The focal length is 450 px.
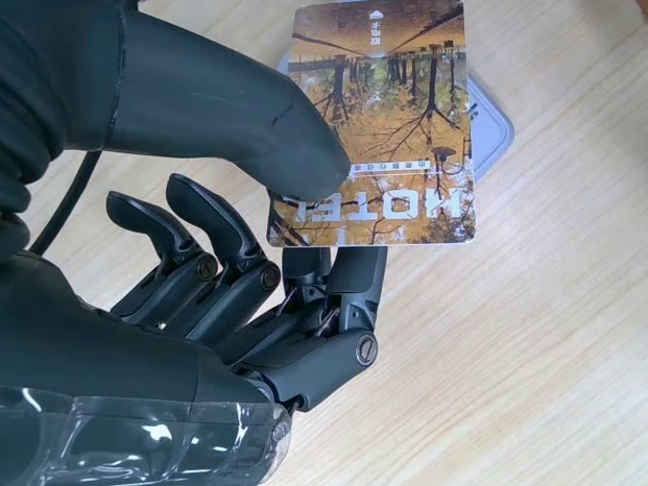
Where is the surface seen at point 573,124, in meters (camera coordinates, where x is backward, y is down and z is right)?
(-0.296, -0.080, 0.168)

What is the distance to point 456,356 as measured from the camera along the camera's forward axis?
31.5 centimetres

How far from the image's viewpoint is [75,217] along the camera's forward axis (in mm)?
279

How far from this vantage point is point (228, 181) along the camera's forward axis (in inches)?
11.05

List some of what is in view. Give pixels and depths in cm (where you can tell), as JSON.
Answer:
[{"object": "card", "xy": [378, 127]}, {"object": "reader", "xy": [485, 127], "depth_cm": 27.8}]

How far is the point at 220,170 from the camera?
0.279m

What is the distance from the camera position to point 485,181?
0.297m

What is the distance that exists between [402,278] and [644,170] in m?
0.187

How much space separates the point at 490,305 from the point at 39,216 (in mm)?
300

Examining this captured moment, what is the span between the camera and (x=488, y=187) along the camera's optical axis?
0.977 ft

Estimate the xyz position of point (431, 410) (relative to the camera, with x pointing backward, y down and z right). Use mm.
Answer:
(-320, 121, 78)

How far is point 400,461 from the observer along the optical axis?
1.061 feet

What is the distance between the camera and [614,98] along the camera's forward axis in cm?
29.6

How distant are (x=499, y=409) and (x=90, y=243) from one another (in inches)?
11.92

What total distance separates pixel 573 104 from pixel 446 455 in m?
0.263
